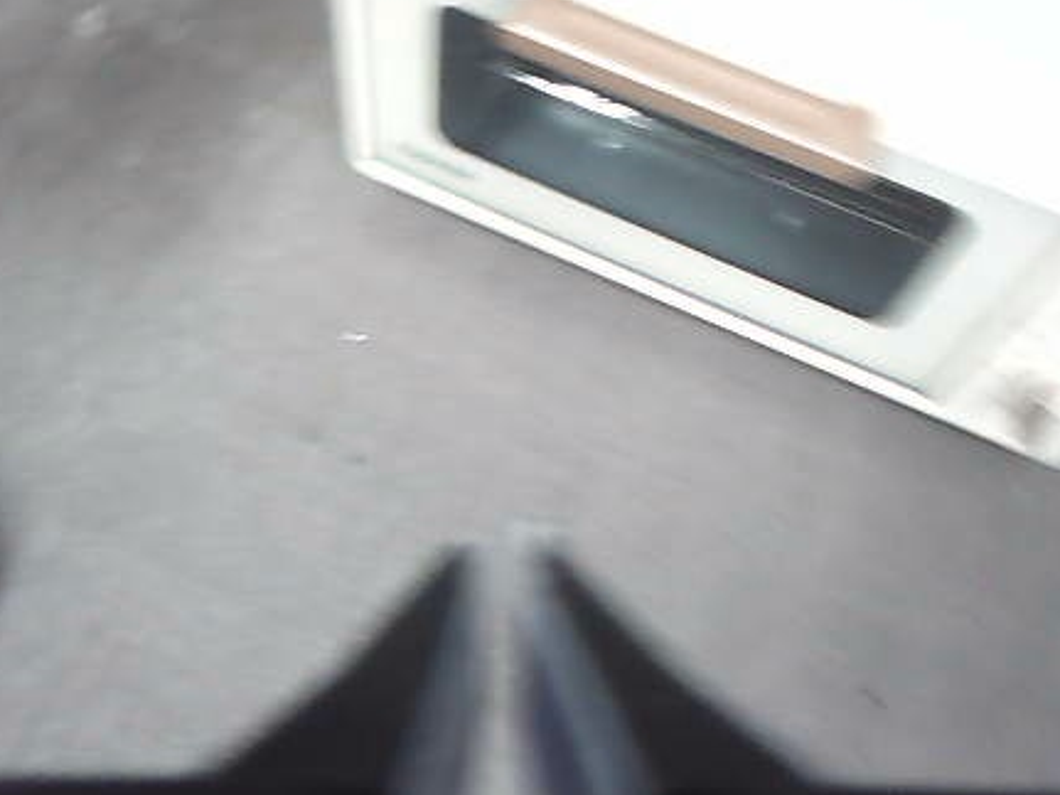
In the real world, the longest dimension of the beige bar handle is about 13 cm.
